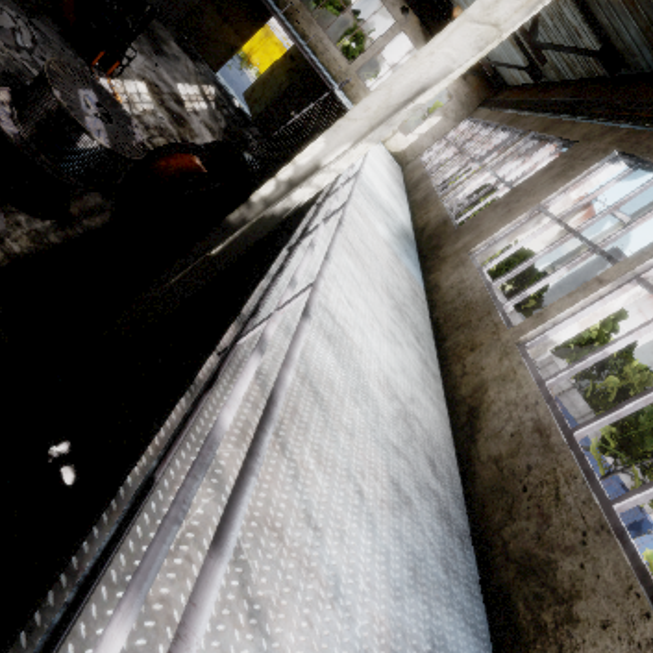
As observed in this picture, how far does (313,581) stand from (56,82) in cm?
889

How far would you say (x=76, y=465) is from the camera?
6886 millimetres

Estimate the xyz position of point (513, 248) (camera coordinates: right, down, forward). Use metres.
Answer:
(2.82, -1.21, 9.57)

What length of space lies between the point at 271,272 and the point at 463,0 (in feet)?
74.6

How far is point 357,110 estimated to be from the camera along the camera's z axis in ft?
21.1

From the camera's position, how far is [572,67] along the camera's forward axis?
54.5 ft

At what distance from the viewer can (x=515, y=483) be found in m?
4.87

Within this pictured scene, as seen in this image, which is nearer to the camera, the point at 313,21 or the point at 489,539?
the point at 489,539

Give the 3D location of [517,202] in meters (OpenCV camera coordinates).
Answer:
(3.34, -2.23, 11.11)

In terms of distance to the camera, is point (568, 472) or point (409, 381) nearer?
point (568, 472)

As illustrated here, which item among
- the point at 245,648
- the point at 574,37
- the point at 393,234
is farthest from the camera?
the point at 574,37

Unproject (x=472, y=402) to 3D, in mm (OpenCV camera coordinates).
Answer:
(1456, 771, 6315)

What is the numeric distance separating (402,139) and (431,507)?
84.0 ft

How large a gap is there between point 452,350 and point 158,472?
20.2 ft

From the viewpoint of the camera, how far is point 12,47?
12114 mm

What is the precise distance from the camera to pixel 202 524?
7.12 ft

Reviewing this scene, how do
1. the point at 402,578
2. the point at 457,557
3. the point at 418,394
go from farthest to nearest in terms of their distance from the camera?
the point at 418,394 > the point at 457,557 > the point at 402,578

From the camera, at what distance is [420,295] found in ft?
32.4

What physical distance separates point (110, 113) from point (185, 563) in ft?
31.3

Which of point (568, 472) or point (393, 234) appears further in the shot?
point (393, 234)

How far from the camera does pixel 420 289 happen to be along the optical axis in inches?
403

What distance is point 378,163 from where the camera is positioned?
19.0 m

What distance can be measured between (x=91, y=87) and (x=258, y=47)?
3355cm
